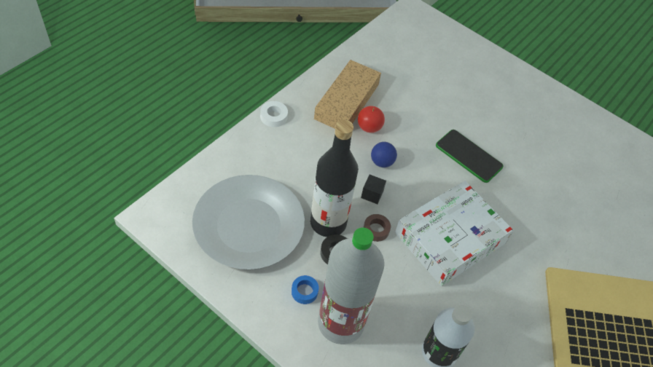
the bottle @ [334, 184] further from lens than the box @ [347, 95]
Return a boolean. false
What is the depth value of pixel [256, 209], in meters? 1.36 m
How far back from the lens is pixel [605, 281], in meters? 1.32 m
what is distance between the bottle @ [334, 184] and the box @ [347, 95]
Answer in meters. 0.38 m
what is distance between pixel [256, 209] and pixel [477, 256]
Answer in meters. 0.45 m
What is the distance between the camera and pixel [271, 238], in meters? 1.32 m
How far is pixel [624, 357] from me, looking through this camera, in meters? 1.23 m
